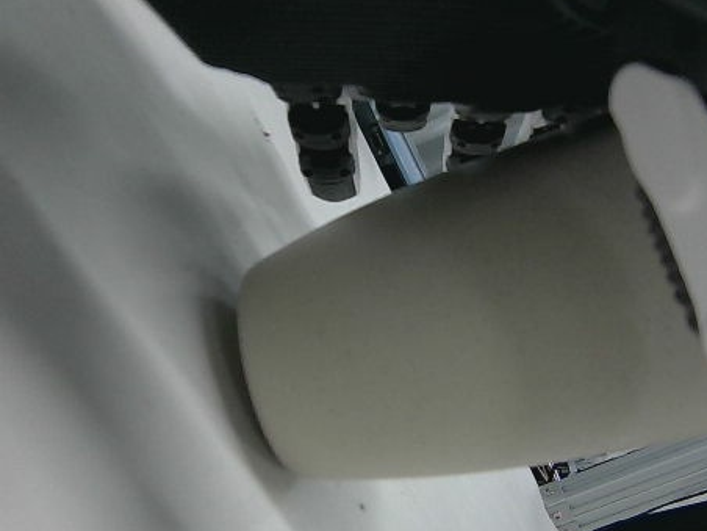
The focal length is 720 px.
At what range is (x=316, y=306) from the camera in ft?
0.48

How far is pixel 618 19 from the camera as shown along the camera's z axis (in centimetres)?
7.6

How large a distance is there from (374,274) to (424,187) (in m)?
0.02

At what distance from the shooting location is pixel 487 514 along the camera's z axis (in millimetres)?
409

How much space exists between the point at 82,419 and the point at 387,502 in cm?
14.8

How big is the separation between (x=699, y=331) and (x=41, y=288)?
9.4 cm

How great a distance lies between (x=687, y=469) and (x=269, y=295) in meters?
0.75

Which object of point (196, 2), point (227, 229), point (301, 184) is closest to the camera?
point (196, 2)

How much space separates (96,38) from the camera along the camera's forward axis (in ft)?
0.57

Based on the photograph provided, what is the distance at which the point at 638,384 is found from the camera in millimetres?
121

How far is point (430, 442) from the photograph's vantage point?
141 millimetres

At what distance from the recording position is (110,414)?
0.384 ft

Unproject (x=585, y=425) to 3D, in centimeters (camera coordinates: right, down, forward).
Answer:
(4.2, 2.9, 12.9)

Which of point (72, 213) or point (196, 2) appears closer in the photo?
point (196, 2)

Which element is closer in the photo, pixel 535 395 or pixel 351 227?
pixel 535 395

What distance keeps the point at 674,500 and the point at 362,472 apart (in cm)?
74.4

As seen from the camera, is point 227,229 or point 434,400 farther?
point 227,229

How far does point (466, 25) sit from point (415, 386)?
0.235 feet

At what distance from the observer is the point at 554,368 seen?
124 mm

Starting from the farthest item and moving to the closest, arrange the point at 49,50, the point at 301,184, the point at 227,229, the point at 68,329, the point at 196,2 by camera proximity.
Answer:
the point at 301,184
the point at 227,229
the point at 49,50
the point at 68,329
the point at 196,2

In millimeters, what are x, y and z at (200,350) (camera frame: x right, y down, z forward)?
(-32, 18, 156)

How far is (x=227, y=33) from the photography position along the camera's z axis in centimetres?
8.9

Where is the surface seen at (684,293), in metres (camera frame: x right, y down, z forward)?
(0.040, 0.003, 0.086)
